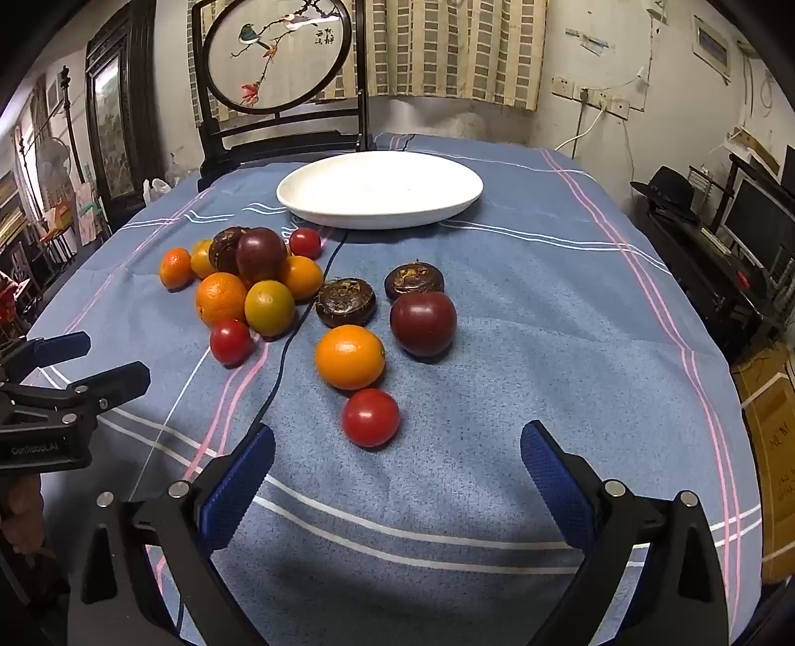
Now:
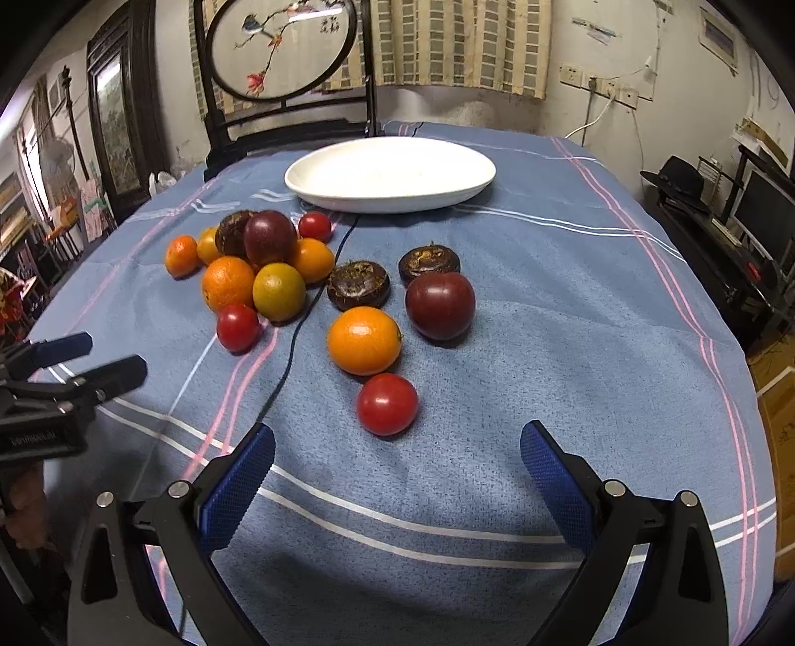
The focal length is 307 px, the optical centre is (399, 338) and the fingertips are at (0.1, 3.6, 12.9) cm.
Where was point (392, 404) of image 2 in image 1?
[375, 418]
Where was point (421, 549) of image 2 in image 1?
[403, 554]
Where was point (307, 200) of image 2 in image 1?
[298, 214]
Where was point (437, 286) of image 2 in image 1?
[420, 305]
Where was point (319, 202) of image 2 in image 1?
[309, 217]
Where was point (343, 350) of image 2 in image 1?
[330, 366]
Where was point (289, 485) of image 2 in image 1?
[279, 493]
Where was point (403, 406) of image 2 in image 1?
[385, 419]
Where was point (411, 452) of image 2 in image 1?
[393, 462]
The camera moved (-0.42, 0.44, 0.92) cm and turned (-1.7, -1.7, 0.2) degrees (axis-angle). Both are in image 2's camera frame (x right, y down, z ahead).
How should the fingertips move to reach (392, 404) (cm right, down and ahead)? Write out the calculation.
Match in image 1: (375, 418)
Lens distortion: small
Corrected for the turn = (375, 418) rotated by (1.7, 1.7, -0.2) degrees = (385, 408)
Parallax in x = 385 - 392 = -7 px, too small to triangulate
Depth by eye ~ 13.7 cm
Right of the camera = (x - centre x) * depth / focal length = (392 - 399) * 13.7 / 307 = -0.3 cm
Down from the camera = (y - centre y) * depth / focal length = (404 - 338) * 13.7 / 307 = 2.9 cm
Offset = (right, down, depth) - fingertips = (-0.3, 2.9, 13.7) - (0.1, 3.6, 12.9) = (-0.4, -0.7, 0.8) cm
Between the fingers? maybe
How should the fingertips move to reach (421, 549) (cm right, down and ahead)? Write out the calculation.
Match in image 1: (403, 554)
Lens distortion: too large to triangulate
Depth by eye ~ 11.0 cm
Right of the camera ~ 1.0 cm
Down from the camera ~ 9.2 cm
Offset = (right, down, depth) - fingertips = (1.0, 9.2, 11.0) - (0.1, 3.6, 12.9) = (0.9, 5.6, -1.9) cm
Between the fingers? no
